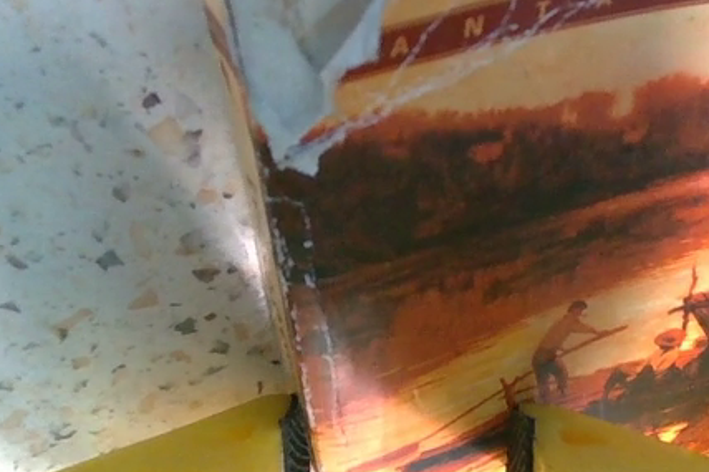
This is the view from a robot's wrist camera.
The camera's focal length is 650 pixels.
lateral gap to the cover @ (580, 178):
0.7 inches to the right
